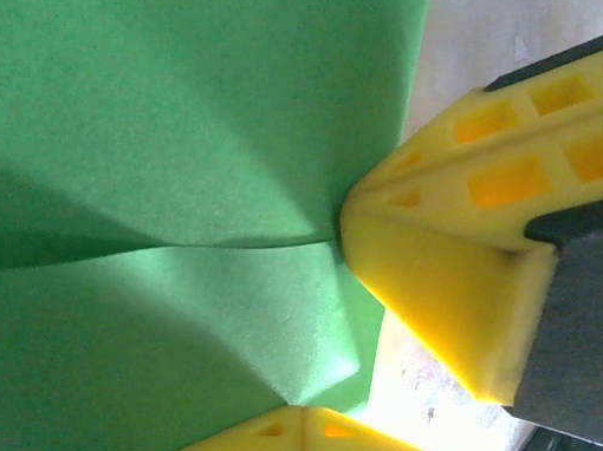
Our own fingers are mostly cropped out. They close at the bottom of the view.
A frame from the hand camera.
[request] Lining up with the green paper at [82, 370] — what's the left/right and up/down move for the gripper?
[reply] Translate 2.8 centimetres left and 3.4 centimetres up.
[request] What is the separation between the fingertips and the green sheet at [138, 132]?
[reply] I'd put it at 6.6 centimetres.
